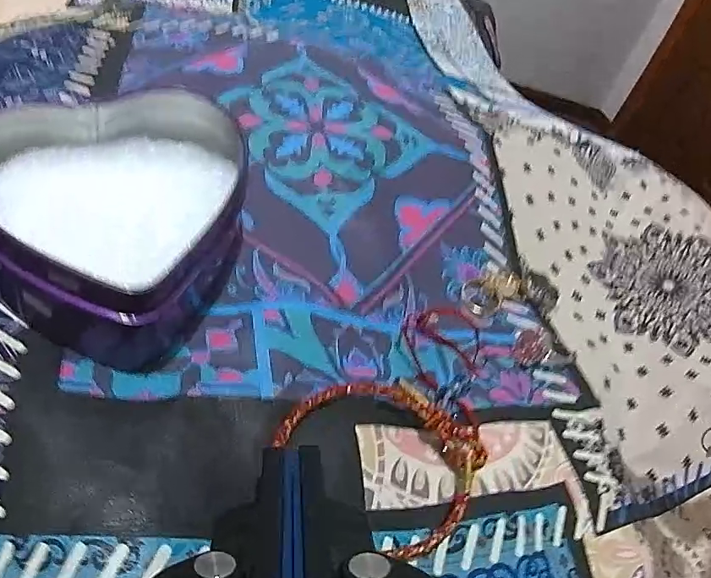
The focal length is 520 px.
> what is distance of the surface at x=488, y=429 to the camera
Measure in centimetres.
17.4 cm.
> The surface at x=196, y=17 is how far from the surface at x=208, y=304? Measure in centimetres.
21.2 cm.
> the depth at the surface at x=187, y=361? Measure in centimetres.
14.6 cm.
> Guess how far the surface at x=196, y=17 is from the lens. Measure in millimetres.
275 mm.
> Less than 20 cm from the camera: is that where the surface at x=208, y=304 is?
Yes.
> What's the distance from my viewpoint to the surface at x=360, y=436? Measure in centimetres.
15.0 cm.
